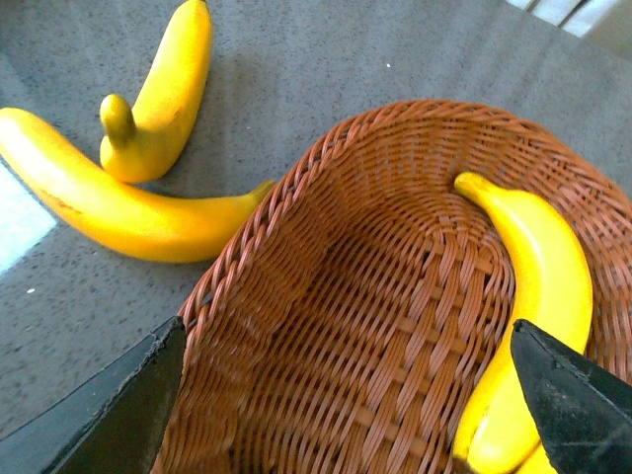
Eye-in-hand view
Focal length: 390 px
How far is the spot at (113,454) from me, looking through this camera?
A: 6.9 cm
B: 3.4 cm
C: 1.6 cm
A: 6.9 cm
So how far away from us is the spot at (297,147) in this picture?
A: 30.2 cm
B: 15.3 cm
A: 30.2 cm
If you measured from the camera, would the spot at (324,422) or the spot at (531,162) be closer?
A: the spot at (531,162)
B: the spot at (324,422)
B: the spot at (324,422)
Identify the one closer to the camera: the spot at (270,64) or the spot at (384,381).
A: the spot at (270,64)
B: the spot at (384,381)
B: the spot at (384,381)
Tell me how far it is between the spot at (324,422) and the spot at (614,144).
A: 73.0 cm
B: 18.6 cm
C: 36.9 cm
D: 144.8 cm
C: 36.9 cm
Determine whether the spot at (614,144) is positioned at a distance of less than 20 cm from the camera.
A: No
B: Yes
A: No
